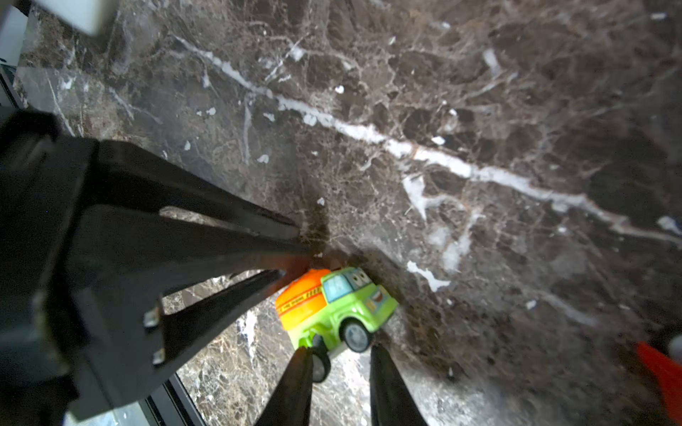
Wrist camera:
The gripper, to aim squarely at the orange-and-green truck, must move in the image up.
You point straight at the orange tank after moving 1.6 cm left and 1.2 cm up.
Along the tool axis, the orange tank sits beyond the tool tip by 1.6 cm.
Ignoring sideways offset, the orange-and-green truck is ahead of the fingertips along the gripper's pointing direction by 0.9 cm.
